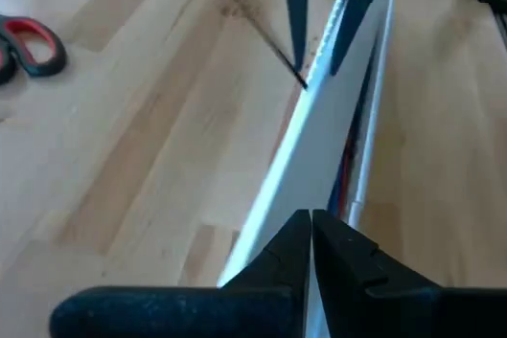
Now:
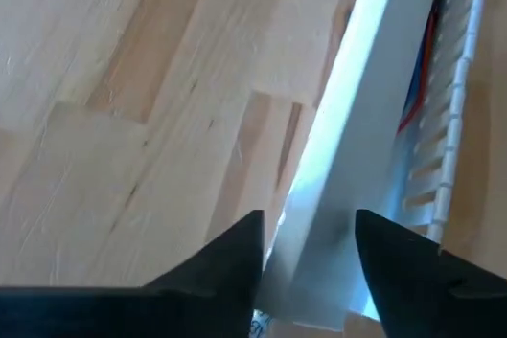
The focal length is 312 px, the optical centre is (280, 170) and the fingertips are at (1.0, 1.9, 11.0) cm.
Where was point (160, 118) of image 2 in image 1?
[119, 250]
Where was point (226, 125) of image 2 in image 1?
[175, 256]
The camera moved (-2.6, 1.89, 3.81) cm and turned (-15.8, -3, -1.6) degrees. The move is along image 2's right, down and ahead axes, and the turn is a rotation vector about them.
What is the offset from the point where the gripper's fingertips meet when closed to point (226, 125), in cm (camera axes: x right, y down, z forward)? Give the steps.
Match in image 1: (175, 256)
Lens distortion: small
With the camera's turn undone = (175, 256) rotated by (15.8, 3, 1.6) degrees = (195, 165)
Shift in y = 165 - 125 = 40 px
Pixels from centre = 165 - 170 = -5 px
Depth = (focal length × move down - pixels from centre × move ahead) / shift = (312 × 1.89 - (-5) × 3.81) / 40 = (589.68 - (-19.05)) / 40 = 608.73 / 40 = 15.2 cm
Right of the camera = (x - centre x) × depth / focal length = (226 - 280) × 15.2 / 312 = -2.6 cm
Down from the camera = (y - centre y) × depth / focal length = (125 - 170) × 15.2 / 312 = -2.2 cm
Offset = (right, down, depth) - fingertips = (-2.6, -2.2, 15.2) - (1.0, 1.9, 11.0) = (-3.6, -4.1, 4.2) cm
If I closed now, would that point be between the fingertips? no
